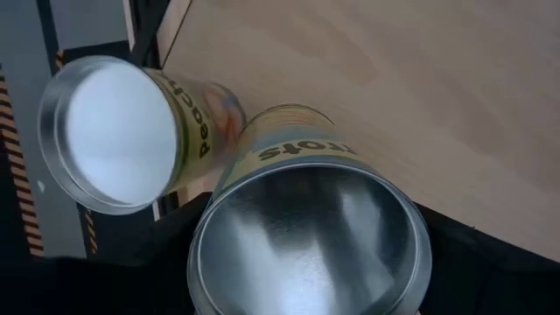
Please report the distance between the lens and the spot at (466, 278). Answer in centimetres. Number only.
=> 6.6
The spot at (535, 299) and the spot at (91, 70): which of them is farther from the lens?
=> spot at (91, 70)
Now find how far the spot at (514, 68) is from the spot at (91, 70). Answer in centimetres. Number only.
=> 22.6
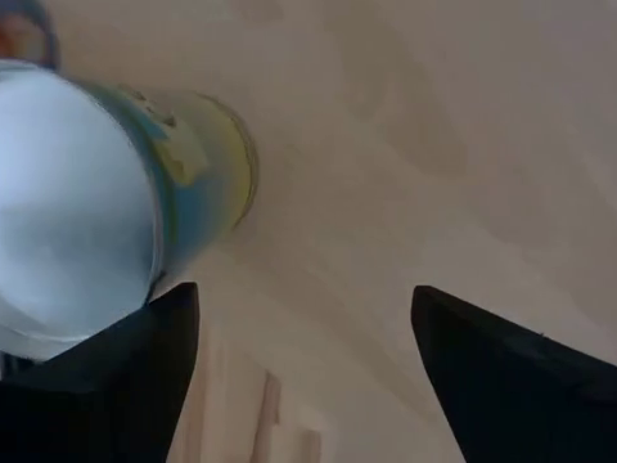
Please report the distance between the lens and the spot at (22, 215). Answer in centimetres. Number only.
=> 9.1
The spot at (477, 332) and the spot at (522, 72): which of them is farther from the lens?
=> spot at (522, 72)
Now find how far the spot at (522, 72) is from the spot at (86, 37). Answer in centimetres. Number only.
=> 17.3
